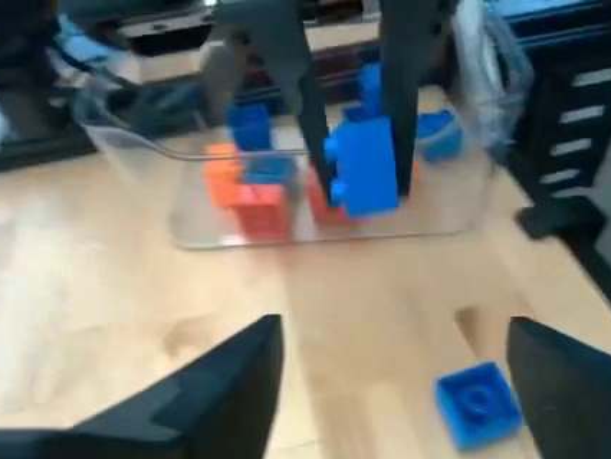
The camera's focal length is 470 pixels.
how wide would u say the orange block at 260,207 is
Something like 0.036 m.
what depth is the small blue block at 440,135 at
Close to 0.376 m.
How far from the camera would you say the orange block at 260,207 is?
Estimated at 0.309 m.
